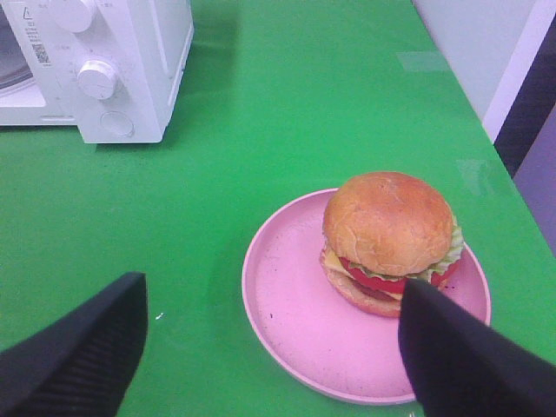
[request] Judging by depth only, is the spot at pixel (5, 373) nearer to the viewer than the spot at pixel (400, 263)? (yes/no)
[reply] Yes
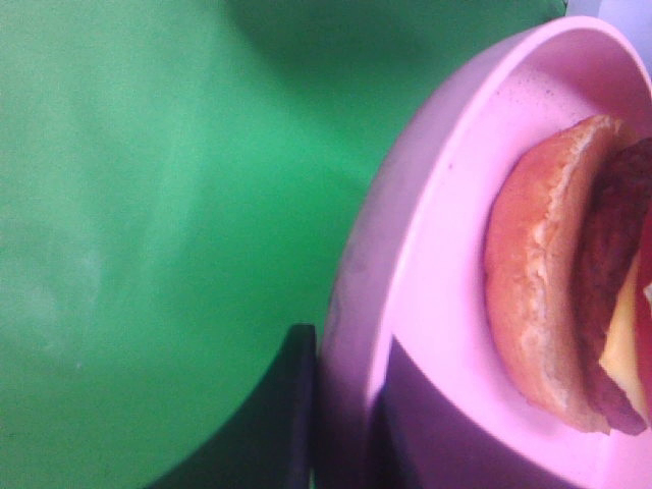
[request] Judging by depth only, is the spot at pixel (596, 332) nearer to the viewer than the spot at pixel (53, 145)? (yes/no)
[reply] Yes
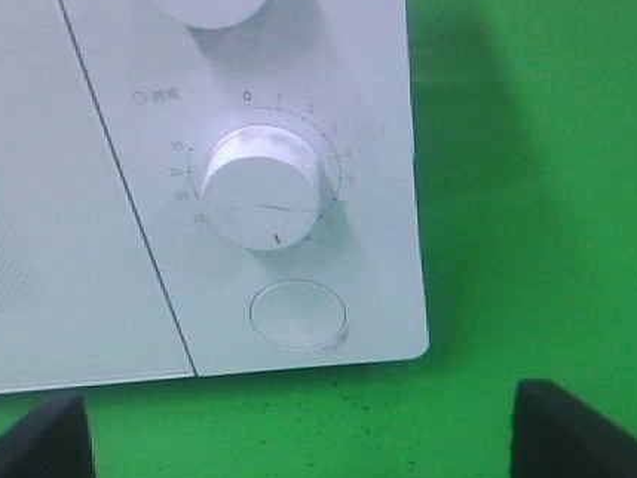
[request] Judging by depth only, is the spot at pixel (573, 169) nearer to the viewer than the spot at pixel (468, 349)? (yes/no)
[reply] No
